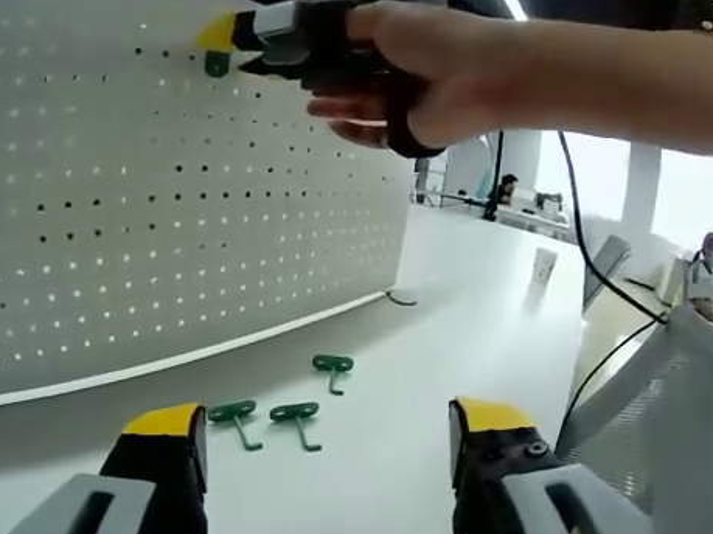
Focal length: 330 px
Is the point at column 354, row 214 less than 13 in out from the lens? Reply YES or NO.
NO
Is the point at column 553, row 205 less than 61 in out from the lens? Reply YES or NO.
NO
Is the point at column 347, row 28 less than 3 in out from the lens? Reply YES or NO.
NO
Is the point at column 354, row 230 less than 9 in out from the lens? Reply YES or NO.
NO
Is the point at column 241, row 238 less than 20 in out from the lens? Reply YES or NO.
YES
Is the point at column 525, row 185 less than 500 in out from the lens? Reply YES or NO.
YES
